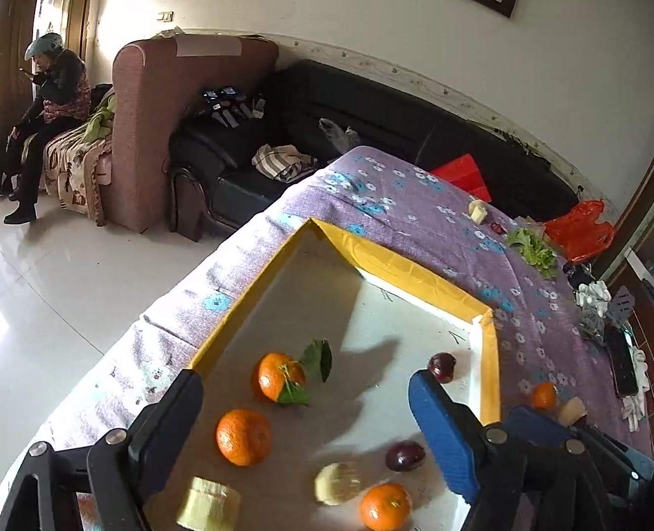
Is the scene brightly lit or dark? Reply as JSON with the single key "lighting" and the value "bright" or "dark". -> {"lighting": "bright"}
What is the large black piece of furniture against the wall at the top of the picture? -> It is a black sofa.
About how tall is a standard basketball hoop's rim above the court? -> A standard basketball rim is 10 feet, or about 3.05 metres, above the court.
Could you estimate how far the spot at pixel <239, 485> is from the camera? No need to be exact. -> Maybe 15 cm.
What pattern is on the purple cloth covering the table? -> The purple cloth has a pattern of small flowers in white and blue.
